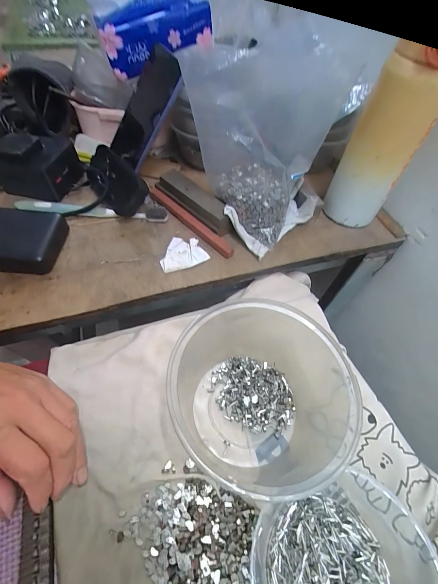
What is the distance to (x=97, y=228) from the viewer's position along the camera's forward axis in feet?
1.138

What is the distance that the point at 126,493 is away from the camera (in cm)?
22.0

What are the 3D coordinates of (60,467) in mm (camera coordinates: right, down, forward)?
(-111, 123, 197)

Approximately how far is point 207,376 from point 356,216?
274 millimetres

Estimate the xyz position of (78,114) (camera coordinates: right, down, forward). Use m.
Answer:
(-0.200, -0.252, 0.401)

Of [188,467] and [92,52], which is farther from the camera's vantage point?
[92,52]

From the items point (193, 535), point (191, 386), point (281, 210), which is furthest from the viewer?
point (281, 210)

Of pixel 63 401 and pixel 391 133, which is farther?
pixel 391 133

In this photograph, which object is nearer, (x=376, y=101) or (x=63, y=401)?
(x=63, y=401)

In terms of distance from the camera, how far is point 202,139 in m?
0.371

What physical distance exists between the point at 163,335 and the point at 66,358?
0.323ft

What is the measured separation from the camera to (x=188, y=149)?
1.331ft

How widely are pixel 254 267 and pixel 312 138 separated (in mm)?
167

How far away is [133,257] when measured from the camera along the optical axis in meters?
0.321

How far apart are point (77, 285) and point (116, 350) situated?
0.079 m

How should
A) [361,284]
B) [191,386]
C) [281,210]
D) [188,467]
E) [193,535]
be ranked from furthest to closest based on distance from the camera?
[361,284] > [281,210] > [191,386] > [188,467] > [193,535]

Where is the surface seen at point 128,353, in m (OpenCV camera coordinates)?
(-0.090, 0.061, 0.281)

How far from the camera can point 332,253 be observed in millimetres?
349

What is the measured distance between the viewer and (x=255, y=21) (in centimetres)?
44.1

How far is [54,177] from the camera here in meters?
0.345

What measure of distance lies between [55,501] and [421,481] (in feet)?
0.988

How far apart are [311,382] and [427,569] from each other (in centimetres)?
15.1

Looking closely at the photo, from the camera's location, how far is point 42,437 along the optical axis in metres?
0.191
